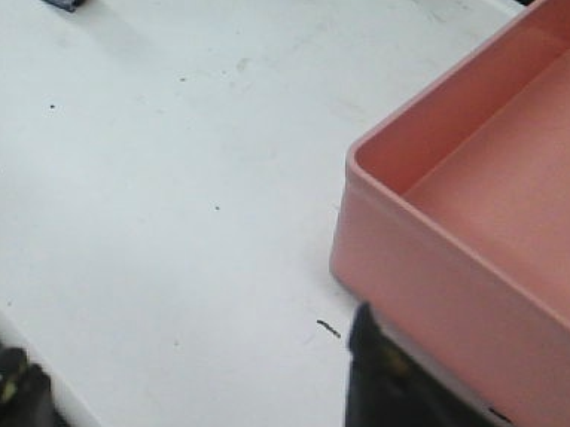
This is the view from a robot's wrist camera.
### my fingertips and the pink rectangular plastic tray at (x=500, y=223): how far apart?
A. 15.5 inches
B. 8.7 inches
A.

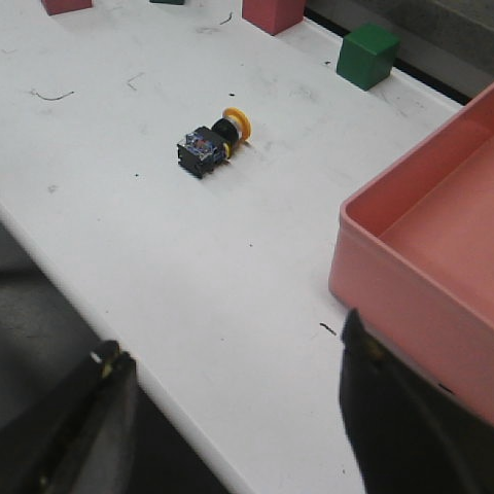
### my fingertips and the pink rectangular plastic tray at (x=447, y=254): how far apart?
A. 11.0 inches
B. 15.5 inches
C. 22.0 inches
B.

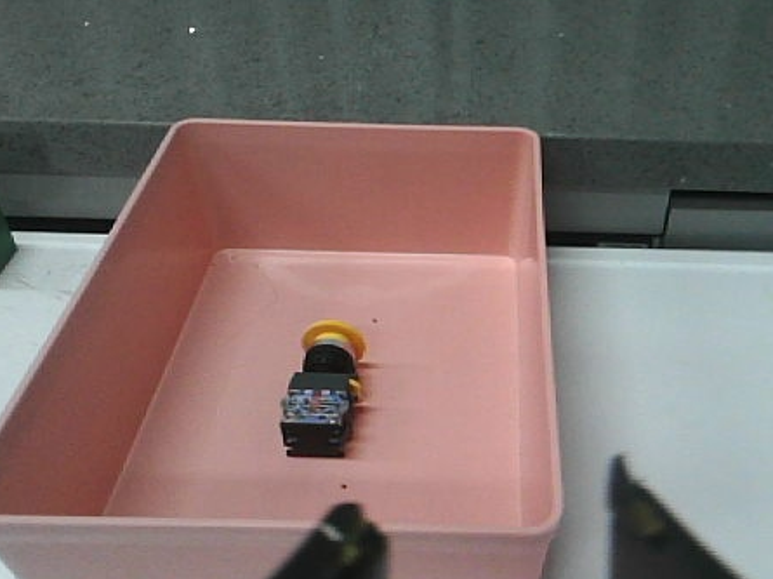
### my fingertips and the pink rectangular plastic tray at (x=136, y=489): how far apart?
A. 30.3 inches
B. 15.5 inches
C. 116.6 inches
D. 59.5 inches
B.

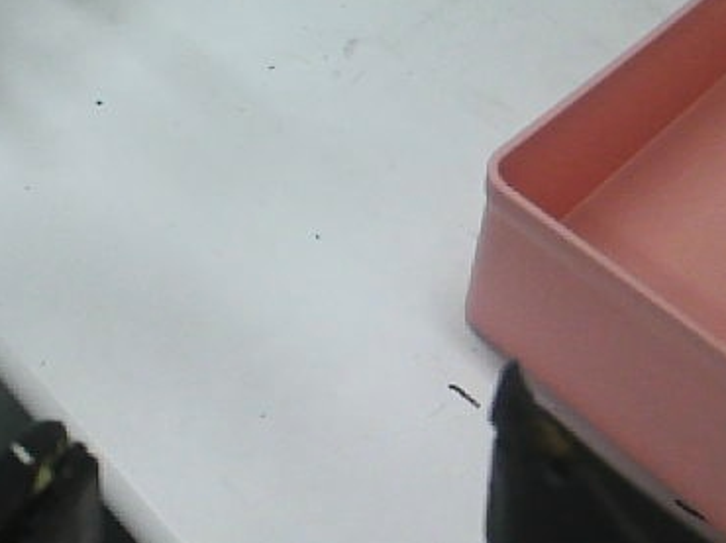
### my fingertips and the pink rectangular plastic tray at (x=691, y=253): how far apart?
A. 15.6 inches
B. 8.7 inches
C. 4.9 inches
A.

